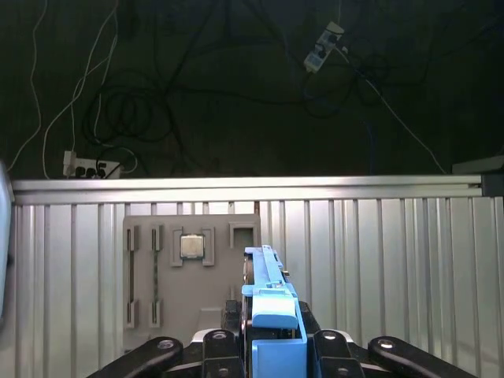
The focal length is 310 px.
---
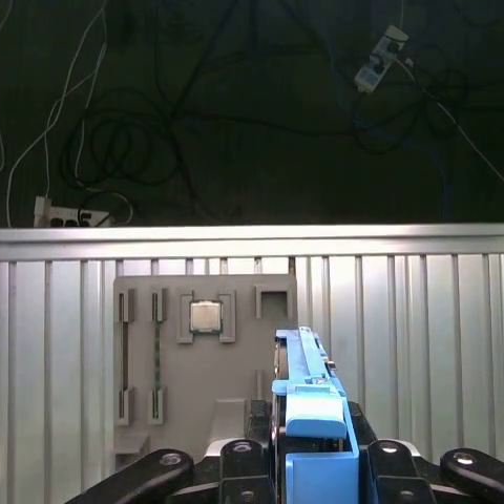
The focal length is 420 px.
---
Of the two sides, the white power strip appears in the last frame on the left.
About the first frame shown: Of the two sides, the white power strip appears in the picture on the left.
